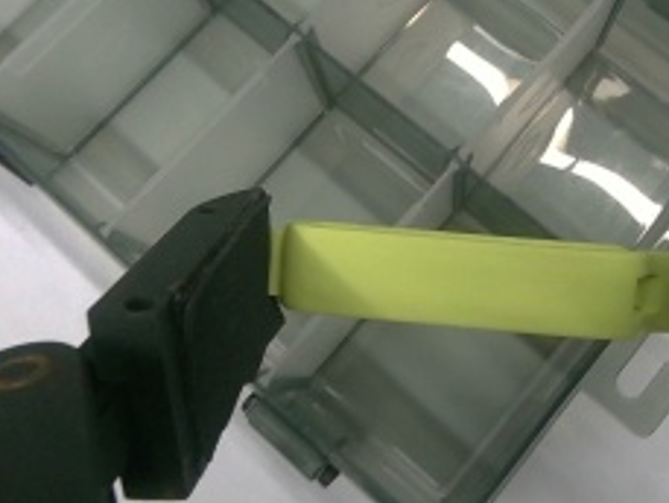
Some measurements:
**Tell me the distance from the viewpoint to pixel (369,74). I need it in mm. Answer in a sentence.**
Seen from the camera, pixel (369,74) lies at a depth of 185 mm.

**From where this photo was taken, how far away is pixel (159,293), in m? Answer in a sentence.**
Seen from the camera, pixel (159,293) lies at a depth of 0.068 m.

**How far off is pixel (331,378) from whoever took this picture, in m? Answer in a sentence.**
Pixel (331,378) appears at a camera distance of 0.173 m.

